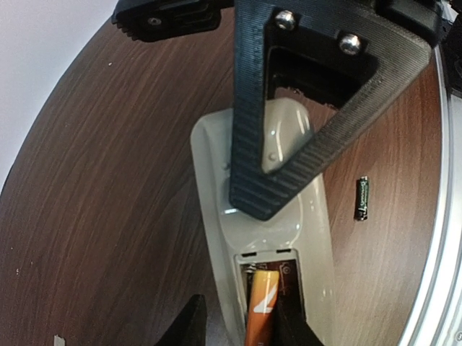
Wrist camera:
Prompt: After mirroring the image left-to-right, would the orange battery near x=265, y=285 sit to the left or right of the dark battery near x=363, y=182?
Response: right

Prompt: With x increasing toward the image's left edge, which of the dark battery near x=363, y=182 or the orange battery near x=265, y=285 has the smaller x?
Response: the dark battery

Prompt: Of the statements the dark battery near x=363, y=182 is nearer or the orange battery near x=265, y=285 is nearer, regarding closeness to the lens, which one is an error?
Response: the dark battery is nearer

Prompt: Suppose a depth sensor's output is colored so far things are bright and near things are dark. Which of the dark battery near x=363, y=182 or the orange battery near x=265, y=285 shows up darker?
Response: the orange battery

